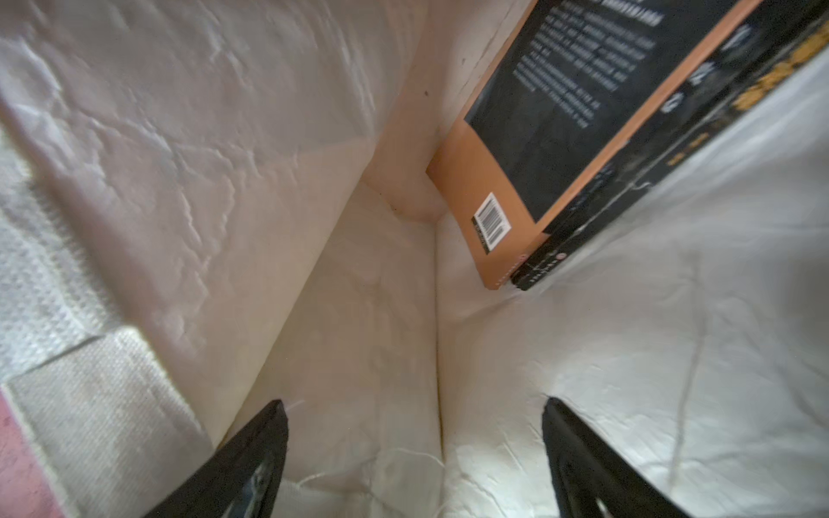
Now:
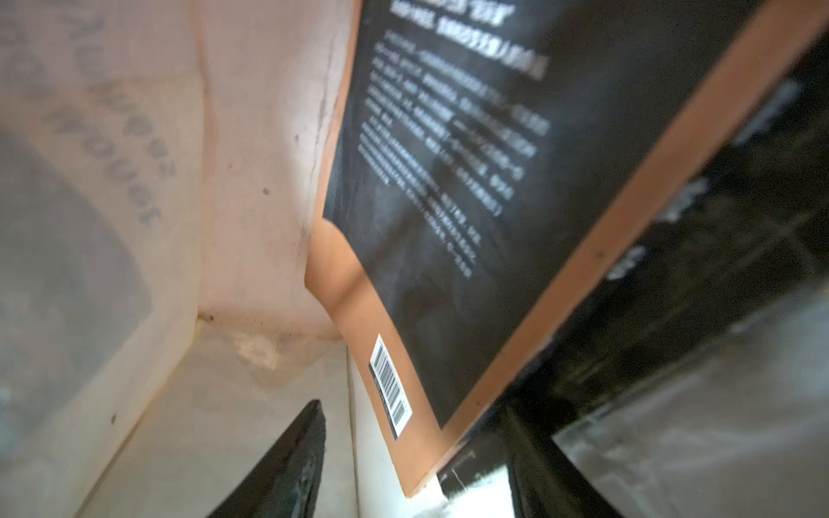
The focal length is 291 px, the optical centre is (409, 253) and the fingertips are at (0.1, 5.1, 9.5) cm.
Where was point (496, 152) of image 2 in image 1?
[622, 60]
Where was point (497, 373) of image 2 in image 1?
[590, 169]
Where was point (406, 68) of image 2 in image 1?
[571, 22]
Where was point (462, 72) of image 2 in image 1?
[612, 23]
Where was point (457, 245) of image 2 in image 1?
[581, 113]
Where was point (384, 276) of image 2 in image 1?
[509, 151]
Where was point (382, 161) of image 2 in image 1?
[533, 78]
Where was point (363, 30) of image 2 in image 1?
out of view
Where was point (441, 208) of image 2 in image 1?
[574, 97]
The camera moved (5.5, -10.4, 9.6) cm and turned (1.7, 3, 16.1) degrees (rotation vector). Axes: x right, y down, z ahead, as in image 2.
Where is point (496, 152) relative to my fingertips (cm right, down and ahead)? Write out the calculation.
In image 1: (622, 60)
Lens distortion: small, but non-square pixels can throw off triangulation
Depth by eye ≈ 7.7 cm
Right of the camera ≈ 2.3 cm
Down from the camera ≈ -2.5 cm
Offset = (right, down, depth) - fingertips = (2.3, -2.5, 7.7) - (0.1, 5.1, 9.5) = (2.2, -7.6, -1.8) cm
Between the fingers? no
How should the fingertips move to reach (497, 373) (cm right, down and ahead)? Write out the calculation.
In image 1: (590, 169)
Lens distortion: small, but non-square pixels can throw off triangulation
Depth by eye ≈ 8.5 cm
Right of the camera ≈ 2.6 cm
Down from the camera ≈ 3.2 cm
Offset = (right, down, depth) - fingertips = (2.6, 3.2, 8.5) - (0.1, 5.1, 9.5) = (2.5, -1.9, -1.0) cm
Between the fingers? no
